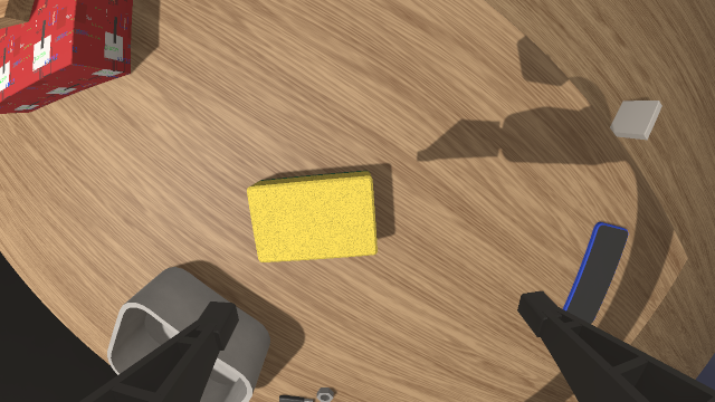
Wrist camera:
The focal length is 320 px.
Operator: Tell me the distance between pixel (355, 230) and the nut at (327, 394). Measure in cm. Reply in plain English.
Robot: I'd say 24 centimeters.
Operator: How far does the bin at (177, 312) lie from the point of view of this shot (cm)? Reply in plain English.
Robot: Maybe 27 centimeters.
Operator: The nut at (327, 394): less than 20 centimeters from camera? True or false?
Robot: false
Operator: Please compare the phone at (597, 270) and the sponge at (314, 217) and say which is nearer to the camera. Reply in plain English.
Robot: Should be the sponge.
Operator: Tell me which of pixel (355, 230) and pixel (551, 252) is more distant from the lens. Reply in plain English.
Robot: pixel (551, 252)
